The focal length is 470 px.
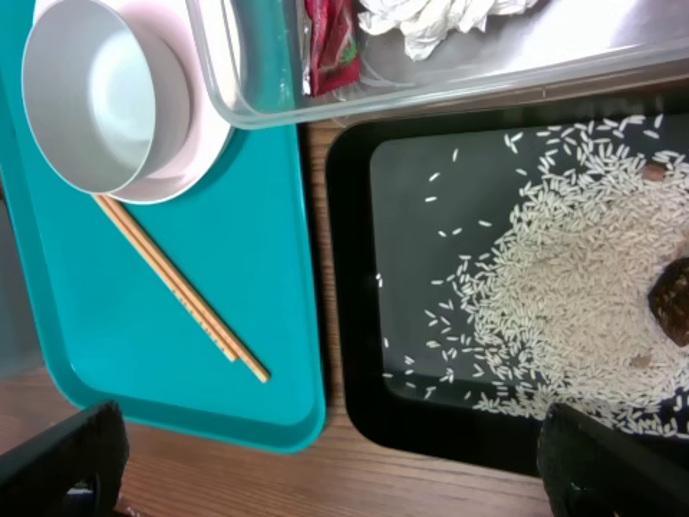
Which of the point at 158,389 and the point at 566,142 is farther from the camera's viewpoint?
the point at 158,389

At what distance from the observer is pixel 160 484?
438 millimetres

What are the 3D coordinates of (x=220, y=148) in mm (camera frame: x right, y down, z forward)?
(-81, -72, 301)

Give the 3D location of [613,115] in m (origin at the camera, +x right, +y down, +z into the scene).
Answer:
(0.128, -0.068, 0.223)

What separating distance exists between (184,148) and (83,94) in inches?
3.72

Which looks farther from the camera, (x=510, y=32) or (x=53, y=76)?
(x=53, y=76)

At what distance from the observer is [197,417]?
0.388 m

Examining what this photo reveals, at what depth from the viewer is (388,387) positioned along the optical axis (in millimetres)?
310

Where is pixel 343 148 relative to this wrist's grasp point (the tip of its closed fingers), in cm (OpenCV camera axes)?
(0.3, -9.4, 15.6)

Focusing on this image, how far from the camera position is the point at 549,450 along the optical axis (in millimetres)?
92

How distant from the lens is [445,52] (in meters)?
0.245

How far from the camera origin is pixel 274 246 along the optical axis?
0.321 metres

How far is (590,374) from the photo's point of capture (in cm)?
25.6

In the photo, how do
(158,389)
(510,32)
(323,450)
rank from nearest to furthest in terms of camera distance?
(510,32) < (323,450) < (158,389)

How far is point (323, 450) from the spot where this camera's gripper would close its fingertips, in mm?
275

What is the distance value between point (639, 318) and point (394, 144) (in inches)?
6.13

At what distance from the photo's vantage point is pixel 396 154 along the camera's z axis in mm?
269

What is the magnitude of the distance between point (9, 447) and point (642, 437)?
639 millimetres

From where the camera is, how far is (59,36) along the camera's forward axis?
0.996 ft

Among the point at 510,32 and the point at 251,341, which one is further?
the point at 251,341

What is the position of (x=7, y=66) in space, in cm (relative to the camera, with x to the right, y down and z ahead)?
(-28.6, -16.3, 38.2)

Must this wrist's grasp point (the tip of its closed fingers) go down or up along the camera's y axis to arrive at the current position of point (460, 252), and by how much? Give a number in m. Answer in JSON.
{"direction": "up", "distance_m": 0.038}

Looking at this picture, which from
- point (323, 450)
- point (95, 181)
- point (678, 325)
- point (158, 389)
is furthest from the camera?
point (158, 389)

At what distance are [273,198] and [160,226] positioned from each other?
0.353 feet

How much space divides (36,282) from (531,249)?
1.399ft

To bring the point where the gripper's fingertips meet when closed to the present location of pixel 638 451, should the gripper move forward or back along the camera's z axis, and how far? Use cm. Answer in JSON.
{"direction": "back", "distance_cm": 2.2}

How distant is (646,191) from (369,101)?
149mm
